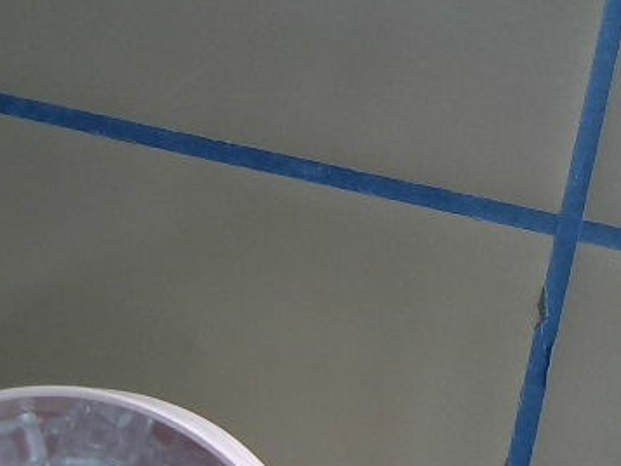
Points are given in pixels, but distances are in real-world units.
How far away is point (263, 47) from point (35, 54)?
11.3cm

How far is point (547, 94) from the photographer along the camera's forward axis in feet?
1.177

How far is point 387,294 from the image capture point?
1.216 ft

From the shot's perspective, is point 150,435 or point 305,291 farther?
point 305,291

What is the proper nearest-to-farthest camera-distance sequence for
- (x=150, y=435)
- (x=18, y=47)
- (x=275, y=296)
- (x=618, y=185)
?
1. (x=150, y=435)
2. (x=618, y=185)
3. (x=275, y=296)
4. (x=18, y=47)

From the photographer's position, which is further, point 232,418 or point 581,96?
point 232,418

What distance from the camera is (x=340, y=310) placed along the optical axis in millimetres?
374

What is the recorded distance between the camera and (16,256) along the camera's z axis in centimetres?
40.2

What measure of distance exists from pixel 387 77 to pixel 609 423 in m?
0.186

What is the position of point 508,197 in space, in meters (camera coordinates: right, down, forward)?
(0.091, -0.016, 0.361)

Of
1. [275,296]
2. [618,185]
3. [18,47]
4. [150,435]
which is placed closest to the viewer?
[150,435]

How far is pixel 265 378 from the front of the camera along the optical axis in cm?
38.0

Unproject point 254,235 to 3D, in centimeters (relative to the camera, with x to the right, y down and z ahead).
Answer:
(-2.6, 0.1, 38.2)

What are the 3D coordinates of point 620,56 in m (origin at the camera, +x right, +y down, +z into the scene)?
(0.142, -0.081, 0.353)

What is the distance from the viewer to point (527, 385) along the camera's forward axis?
14.14 inches

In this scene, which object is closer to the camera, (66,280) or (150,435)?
(150,435)

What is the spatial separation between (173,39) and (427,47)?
0.402 ft

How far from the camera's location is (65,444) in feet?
1.090

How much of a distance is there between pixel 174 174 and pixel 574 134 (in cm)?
18.8

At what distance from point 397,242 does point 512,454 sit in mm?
108

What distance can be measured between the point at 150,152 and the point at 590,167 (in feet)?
0.678

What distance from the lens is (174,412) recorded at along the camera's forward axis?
0.992 feet

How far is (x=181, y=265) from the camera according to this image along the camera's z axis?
388mm
